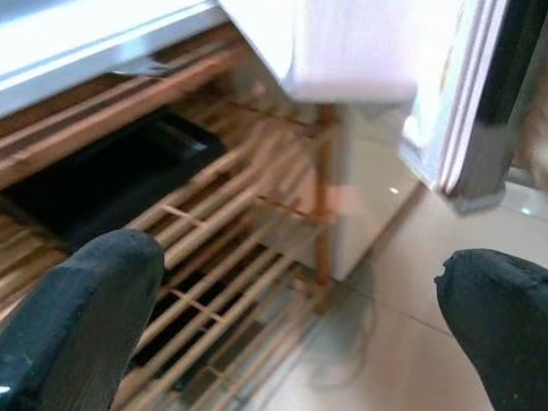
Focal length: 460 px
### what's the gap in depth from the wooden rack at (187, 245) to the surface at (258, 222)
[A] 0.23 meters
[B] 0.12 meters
A

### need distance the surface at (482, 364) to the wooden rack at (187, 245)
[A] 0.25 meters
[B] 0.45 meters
B

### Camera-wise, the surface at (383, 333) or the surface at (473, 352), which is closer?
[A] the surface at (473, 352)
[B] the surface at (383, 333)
A

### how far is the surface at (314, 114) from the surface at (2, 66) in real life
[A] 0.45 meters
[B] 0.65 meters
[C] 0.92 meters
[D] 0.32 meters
A

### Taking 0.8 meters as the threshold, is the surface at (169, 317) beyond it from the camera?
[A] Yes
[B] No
B

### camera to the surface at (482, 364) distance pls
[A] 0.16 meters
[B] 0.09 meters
B

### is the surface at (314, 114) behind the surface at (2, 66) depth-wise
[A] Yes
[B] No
A

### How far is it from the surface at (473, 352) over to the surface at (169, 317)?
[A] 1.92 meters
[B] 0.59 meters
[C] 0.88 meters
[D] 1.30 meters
B

